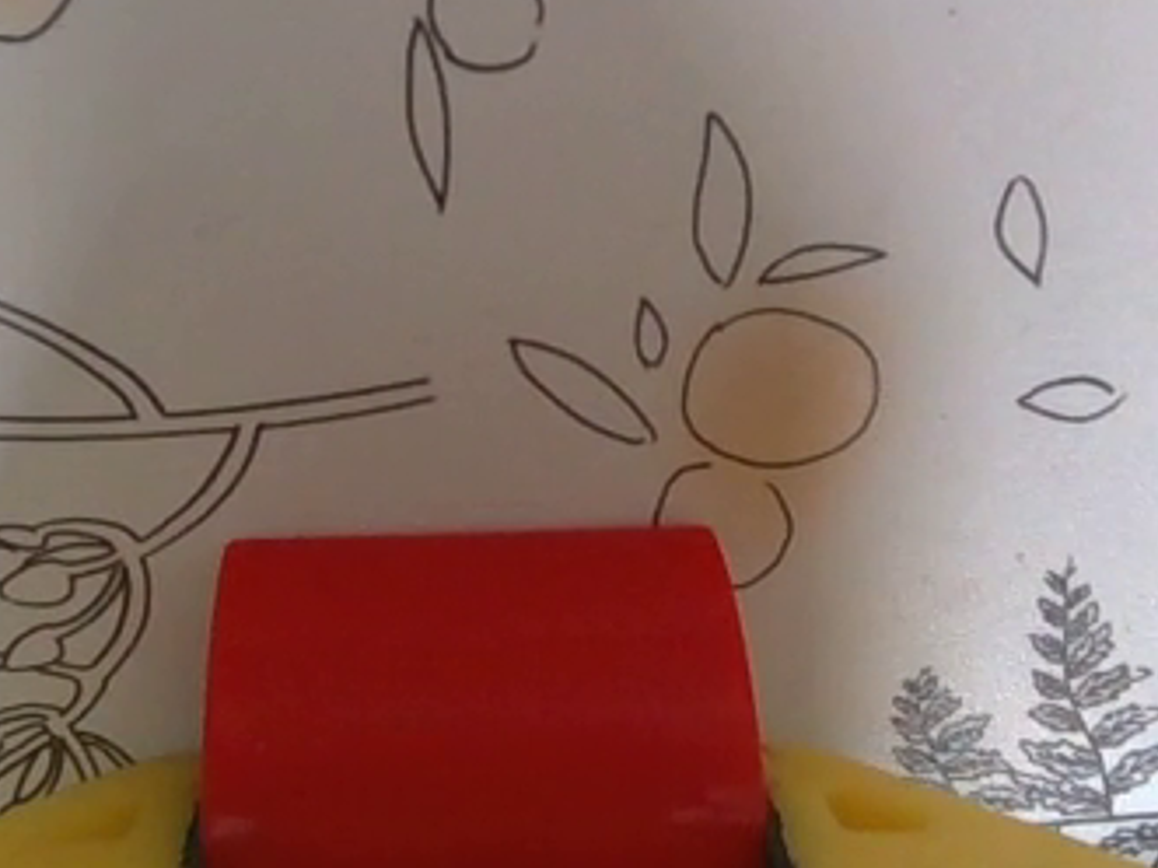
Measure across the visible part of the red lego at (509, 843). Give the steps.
Real size ≈ 3.1 cm
Edge pixels: (201, 843), (764, 843)
Apparent size = 764 - 201 = 563 px
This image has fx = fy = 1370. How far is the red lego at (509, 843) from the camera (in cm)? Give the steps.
Distance from the camera = focal length · real size / apparent size = 1370 · 3.1 / 563 = 7.5 cm
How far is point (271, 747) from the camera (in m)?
0.076
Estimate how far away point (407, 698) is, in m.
0.078
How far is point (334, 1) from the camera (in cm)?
7.9
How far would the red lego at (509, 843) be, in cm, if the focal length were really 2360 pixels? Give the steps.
Distance from the camera = focal length · real size / apparent size = 2360 · 3.1 / 563 = 13.0 cm
